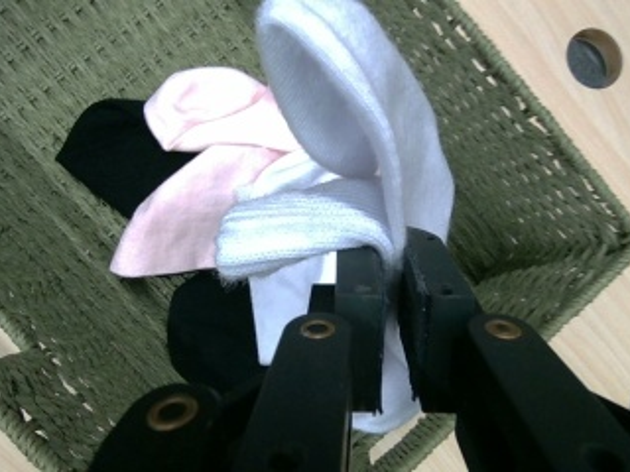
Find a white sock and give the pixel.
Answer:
(351, 166)

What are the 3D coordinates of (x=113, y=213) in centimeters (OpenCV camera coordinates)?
(-13.1, -1.5, 28.8)

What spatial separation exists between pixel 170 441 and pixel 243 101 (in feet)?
0.84

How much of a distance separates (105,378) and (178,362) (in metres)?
0.04

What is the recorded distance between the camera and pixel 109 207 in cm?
28.8

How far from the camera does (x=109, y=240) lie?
0.942ft

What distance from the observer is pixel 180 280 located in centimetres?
28.8

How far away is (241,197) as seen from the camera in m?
0.26

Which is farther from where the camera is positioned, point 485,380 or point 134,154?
point 134,154

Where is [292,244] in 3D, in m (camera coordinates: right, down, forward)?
(-0.005, 0.002, 0.097)

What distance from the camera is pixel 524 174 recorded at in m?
0.23

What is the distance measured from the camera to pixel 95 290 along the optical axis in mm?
286

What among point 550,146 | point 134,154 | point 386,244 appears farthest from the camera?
point 134,154

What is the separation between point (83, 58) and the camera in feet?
0.96

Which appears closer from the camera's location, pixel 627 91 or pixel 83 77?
pixel 83 77

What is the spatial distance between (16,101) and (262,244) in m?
0.28

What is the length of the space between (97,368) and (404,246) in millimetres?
226

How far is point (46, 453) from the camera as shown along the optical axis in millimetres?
172
